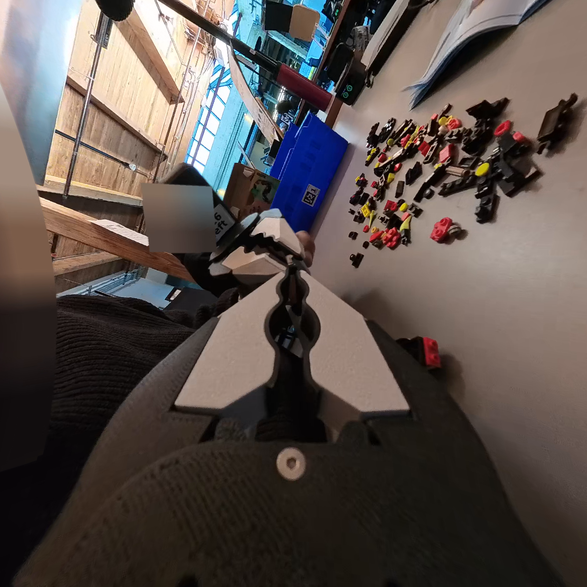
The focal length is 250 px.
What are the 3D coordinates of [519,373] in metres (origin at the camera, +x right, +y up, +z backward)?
(0.098, -0.034, -0.106)

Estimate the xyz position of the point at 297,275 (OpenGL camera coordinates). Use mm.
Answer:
(2, 9, -127)

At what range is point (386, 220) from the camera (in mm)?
252

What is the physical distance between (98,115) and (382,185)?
16.334 ft

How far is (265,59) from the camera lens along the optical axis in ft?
4.605

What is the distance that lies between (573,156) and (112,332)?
37.2cm

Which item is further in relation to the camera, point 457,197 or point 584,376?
point 457,197

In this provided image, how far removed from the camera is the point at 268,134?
51.48 inches

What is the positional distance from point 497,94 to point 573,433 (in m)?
0.220

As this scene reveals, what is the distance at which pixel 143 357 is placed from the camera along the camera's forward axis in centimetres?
25.2

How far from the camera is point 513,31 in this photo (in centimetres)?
18.6

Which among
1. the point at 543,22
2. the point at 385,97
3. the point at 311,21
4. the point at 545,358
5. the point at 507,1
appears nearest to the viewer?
the point at 545,358

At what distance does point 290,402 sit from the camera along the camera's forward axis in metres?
0.233

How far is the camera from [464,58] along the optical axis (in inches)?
9.24

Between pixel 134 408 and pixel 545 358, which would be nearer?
pixel 134 408

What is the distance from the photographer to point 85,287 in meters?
4.147

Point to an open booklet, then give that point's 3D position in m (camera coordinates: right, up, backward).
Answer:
(475, 32), at (0.147, 0.210, -0.198)

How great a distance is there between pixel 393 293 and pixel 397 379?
5.78 inches
